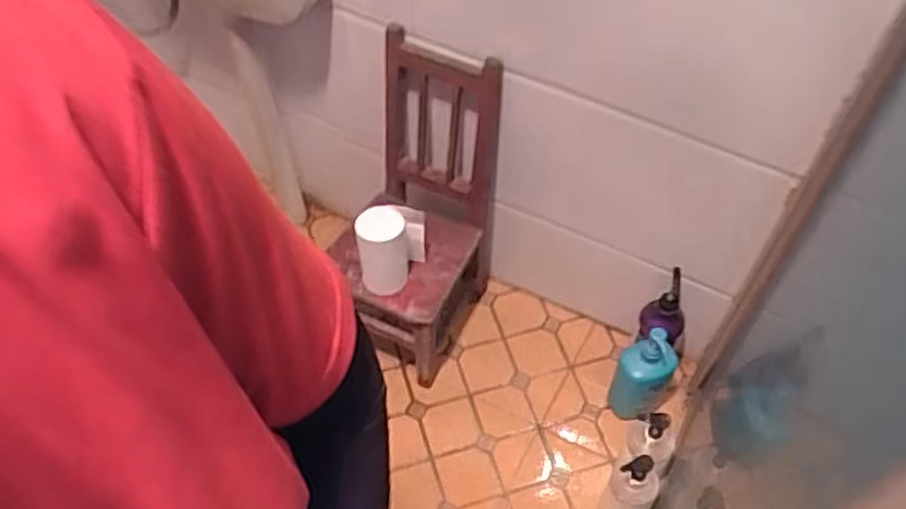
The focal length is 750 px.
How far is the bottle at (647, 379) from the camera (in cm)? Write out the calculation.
Opposite edges: (660, 327), (626, 420)
Actual size ≈ 18.4 cm
Size in the image = √((660 - 626)² + (420 - 327)²) = 99 px
Distance from the camera = focal length · actual size / size in the image = 750 · 18.4 / 99 = 139.4 cm
